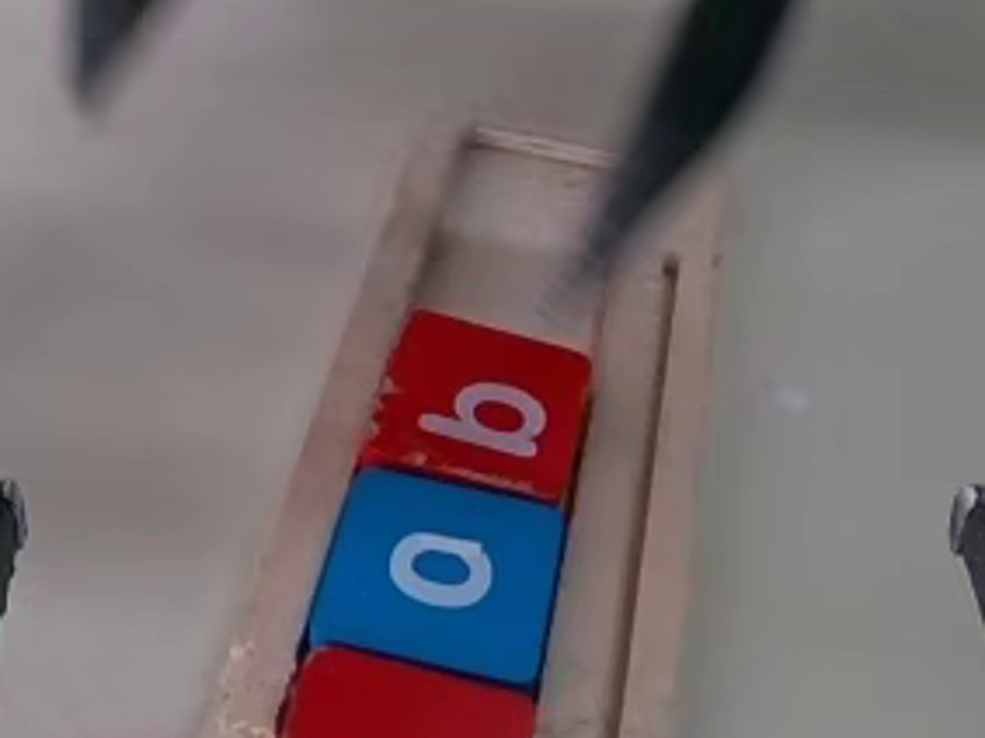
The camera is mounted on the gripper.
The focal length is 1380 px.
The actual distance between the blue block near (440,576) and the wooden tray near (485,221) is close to 83 mm.
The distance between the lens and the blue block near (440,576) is 191 mm.
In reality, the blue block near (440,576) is 31 mm wide.
